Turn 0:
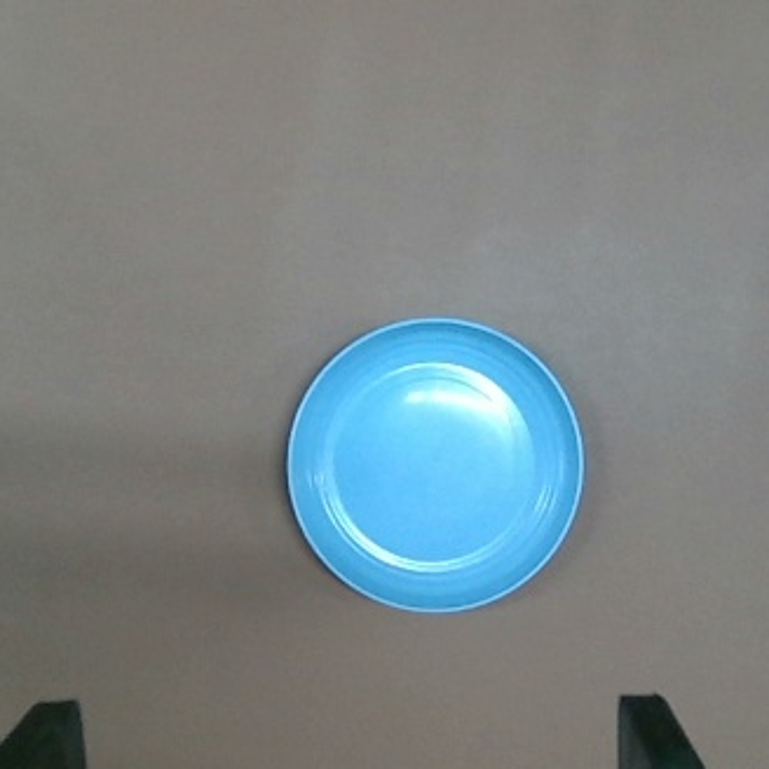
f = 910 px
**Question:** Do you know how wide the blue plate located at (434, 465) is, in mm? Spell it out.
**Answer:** one hundred ninety-eight millimetres

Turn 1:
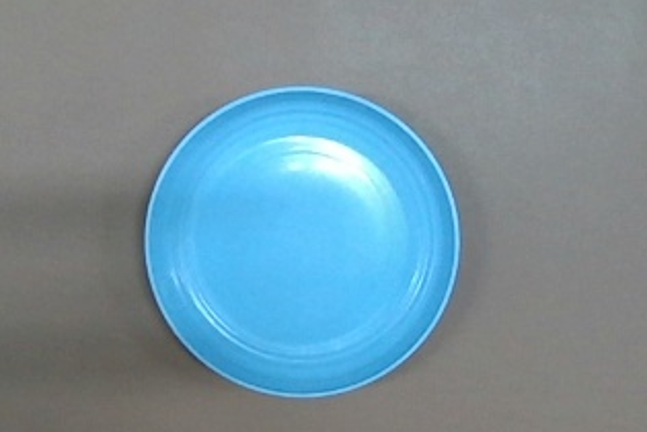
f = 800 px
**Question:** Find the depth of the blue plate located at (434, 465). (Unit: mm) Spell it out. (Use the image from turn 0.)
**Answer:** six hundred twenty-four millimetres

